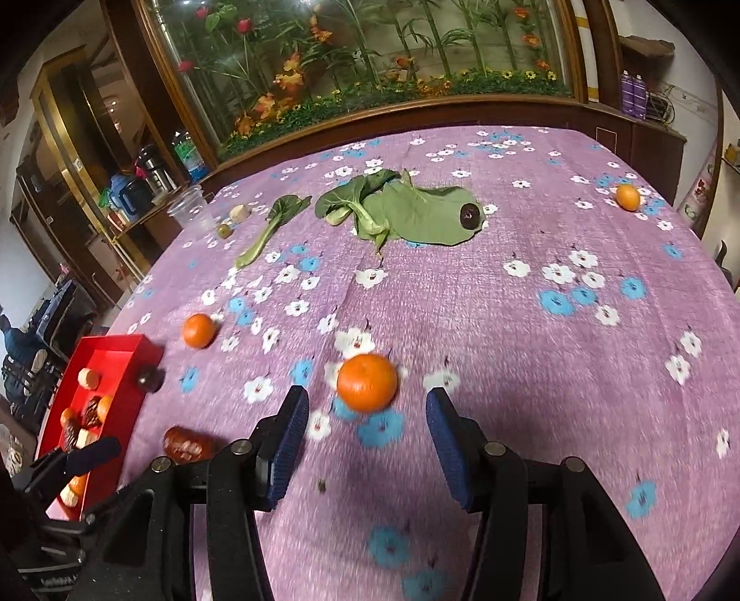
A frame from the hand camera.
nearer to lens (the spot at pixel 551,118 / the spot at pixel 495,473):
the spot at pixel 495,473
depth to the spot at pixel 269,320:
0.23 m
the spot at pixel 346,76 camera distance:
0.87 m
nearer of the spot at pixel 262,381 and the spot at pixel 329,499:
the spot at pixel 329,499
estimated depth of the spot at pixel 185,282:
0.34 m
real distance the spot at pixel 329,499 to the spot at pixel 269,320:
0.15 m
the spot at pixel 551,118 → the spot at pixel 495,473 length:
1.34 m
